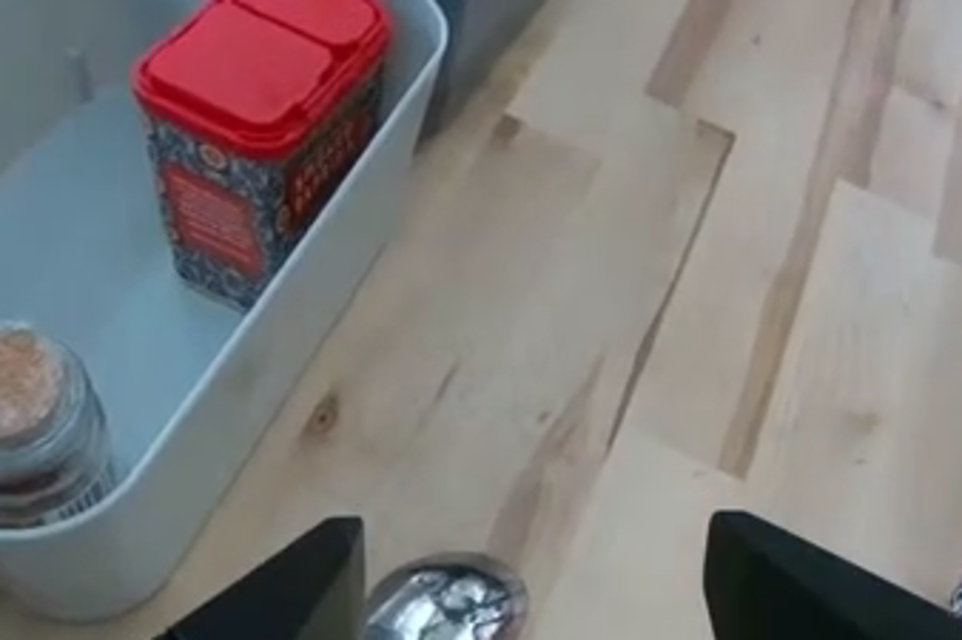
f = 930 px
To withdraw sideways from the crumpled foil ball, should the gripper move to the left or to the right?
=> Right
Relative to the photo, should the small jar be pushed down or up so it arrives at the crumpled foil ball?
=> Down
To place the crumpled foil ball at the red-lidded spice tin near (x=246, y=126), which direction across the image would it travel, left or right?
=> Left
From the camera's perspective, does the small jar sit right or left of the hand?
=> Left
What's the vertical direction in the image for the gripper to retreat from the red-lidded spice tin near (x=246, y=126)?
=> Down
